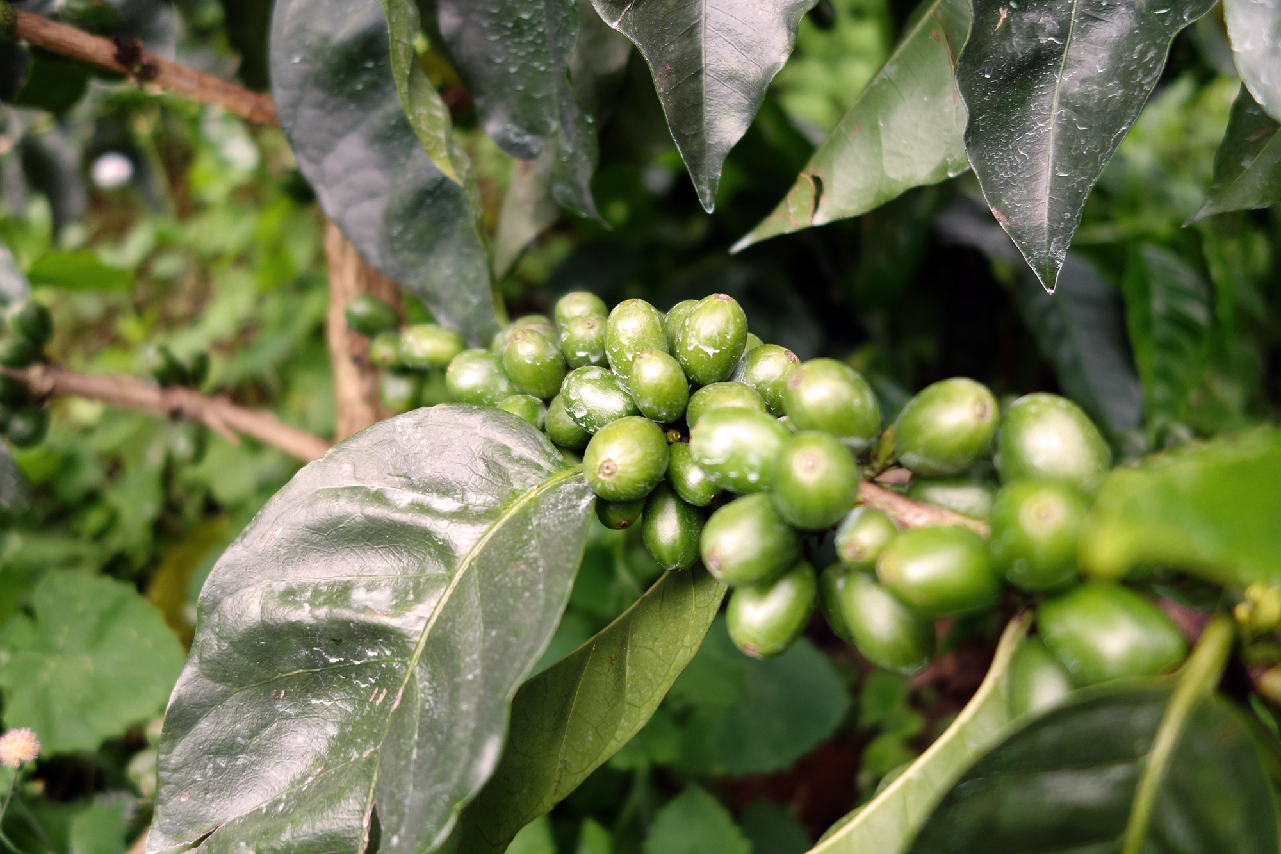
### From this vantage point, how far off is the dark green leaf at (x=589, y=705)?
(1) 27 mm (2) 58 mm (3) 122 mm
3

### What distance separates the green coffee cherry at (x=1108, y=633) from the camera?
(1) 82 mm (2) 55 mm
1

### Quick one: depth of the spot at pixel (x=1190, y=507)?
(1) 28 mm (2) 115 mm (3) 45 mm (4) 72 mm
4

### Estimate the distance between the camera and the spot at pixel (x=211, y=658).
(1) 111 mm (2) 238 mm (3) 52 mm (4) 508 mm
1

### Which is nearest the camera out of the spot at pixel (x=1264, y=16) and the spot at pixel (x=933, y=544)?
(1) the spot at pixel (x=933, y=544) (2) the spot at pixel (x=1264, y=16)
1

